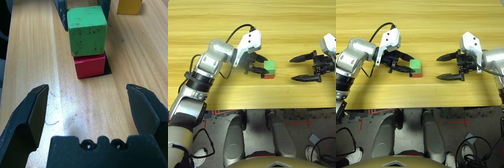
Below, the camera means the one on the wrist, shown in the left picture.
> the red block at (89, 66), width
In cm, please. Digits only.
3.8
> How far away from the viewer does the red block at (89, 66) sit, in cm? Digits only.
18.0
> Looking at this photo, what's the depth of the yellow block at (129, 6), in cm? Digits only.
24.4
